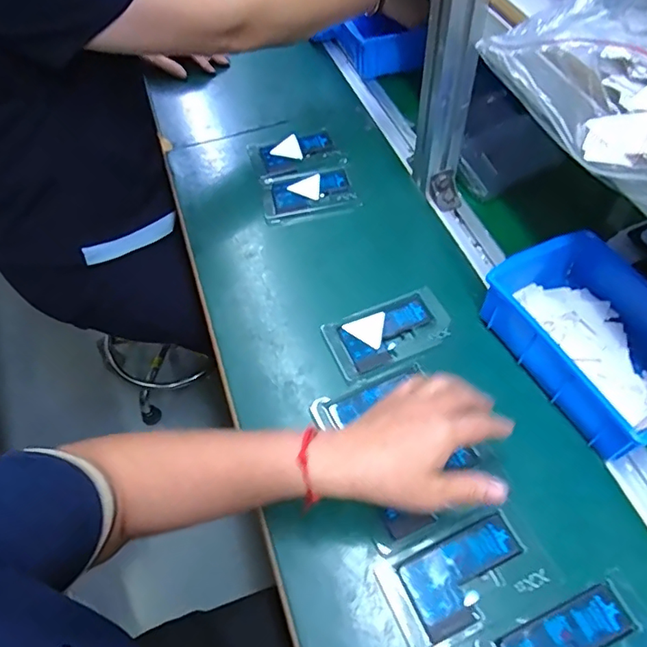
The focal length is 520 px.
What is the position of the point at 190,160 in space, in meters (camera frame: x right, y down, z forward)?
(-0.186, -0.228, 0.728)

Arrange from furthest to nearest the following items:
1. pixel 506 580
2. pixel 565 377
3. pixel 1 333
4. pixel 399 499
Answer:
pixel 1 333 > pixel 565 377 > pixel 506 580 > pixel 399 499

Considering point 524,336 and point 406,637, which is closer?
point 406,637

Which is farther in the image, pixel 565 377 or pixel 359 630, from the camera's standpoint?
pixel 565 377

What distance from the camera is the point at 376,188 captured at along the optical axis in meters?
0.669

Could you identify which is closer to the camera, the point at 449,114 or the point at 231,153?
the point at 449,114

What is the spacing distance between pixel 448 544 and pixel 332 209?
39.7 centimetres

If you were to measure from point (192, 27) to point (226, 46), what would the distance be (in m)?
0.058

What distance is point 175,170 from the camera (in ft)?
2.320

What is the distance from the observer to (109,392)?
1.360 m

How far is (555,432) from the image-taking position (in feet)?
1.589

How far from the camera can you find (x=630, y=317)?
522 mm

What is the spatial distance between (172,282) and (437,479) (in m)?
0.626

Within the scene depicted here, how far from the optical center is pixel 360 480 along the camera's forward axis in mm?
368

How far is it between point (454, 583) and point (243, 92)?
771mm

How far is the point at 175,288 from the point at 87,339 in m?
0.532

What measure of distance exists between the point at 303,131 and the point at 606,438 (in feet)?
1.779

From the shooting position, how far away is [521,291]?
1.786 ft

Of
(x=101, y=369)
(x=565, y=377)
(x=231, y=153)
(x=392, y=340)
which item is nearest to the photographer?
(x=565, y=377)

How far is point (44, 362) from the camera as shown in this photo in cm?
126.0

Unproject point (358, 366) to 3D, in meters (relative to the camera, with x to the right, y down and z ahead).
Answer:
(0.035, 0.043, 0.524)

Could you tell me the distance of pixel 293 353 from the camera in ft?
1.782

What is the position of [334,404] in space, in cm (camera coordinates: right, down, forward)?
(1.0, 7.8, 50.1)
